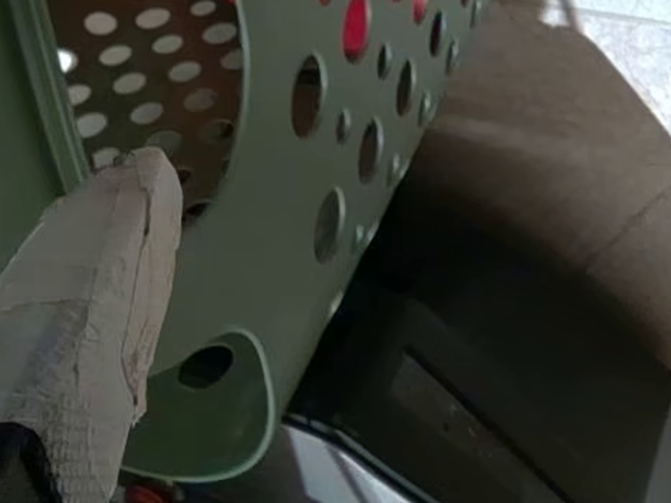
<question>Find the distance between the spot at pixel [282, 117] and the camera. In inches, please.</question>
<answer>8.1 inches.</answer>
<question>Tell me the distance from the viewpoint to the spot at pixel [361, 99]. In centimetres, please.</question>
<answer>24.7 centimetres.</answer>
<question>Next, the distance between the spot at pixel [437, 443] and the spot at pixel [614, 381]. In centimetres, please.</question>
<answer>17.3 centimetres.</answer>
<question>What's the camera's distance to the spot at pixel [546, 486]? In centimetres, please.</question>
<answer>42.8 centimetres.</answer>
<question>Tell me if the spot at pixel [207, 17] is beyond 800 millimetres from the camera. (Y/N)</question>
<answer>N.</answer>
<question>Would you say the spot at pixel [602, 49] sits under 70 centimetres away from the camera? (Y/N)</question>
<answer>Y.</answer>
